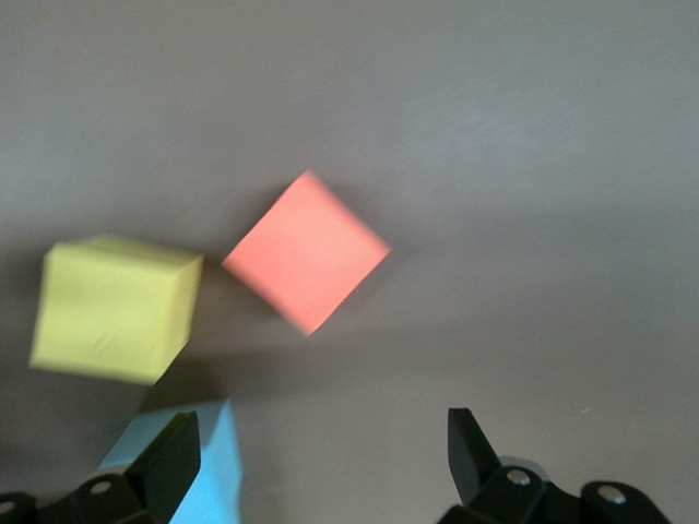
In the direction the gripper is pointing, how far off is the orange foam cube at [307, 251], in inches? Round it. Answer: 3 in
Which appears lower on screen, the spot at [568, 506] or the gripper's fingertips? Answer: the spot at [568, 506]
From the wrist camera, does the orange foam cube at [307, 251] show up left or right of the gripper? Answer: left
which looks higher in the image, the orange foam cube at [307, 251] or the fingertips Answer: the orange foam cube at [307, 251]
